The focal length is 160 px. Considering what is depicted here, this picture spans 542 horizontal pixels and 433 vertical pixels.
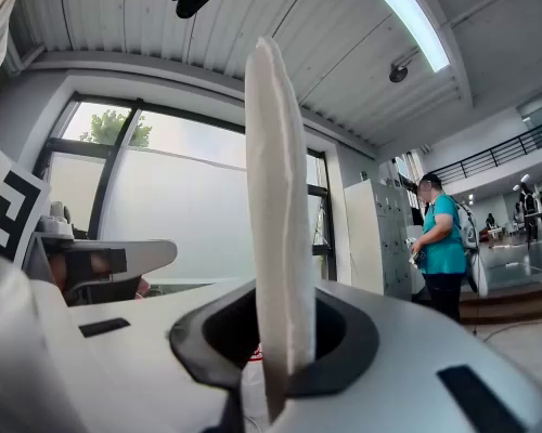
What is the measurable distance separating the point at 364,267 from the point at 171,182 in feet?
6.651

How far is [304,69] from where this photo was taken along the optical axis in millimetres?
1107

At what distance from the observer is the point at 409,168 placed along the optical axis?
3.138m

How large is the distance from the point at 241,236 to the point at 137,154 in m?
1.260

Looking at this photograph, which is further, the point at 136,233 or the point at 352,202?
the point at 352,202

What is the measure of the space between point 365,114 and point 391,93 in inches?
15.45

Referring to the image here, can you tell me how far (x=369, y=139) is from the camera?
6.389 ft

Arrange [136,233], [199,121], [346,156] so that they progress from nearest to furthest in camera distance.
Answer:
[136,233] < [199,121] < [346,156]

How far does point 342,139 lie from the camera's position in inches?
71.35

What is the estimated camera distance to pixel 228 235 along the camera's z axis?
1514 mm

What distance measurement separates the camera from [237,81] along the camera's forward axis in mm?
1236

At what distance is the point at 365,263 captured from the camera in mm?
1501

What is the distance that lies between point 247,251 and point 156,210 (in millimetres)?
908

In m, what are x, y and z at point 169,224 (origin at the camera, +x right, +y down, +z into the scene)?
(-0.879, 0.086, 1.308)

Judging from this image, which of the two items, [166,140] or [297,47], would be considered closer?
[297,47]

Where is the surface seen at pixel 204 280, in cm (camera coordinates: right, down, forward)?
(-59.6, 58.8, 139.5)

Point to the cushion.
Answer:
(279,214)

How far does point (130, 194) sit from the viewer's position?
1175 mm
